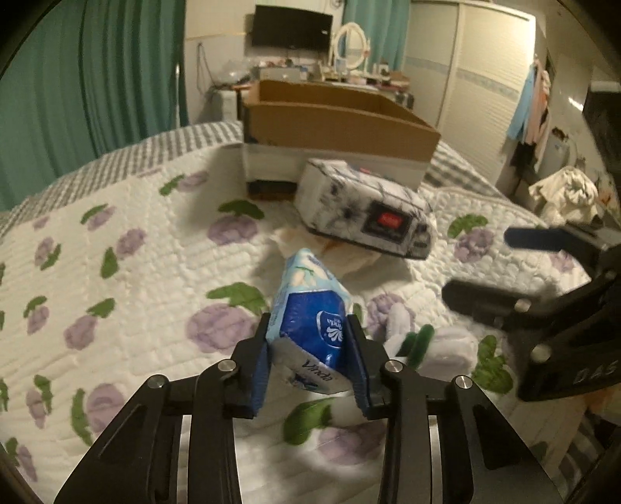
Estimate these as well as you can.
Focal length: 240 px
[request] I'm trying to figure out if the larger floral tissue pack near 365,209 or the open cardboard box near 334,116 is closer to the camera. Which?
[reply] the larger floral tissue pack
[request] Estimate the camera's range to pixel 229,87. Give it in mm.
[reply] ~1327mm
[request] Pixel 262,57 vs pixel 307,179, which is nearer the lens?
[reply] pixel 307,179
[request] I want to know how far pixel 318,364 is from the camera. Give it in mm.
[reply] ~91mm
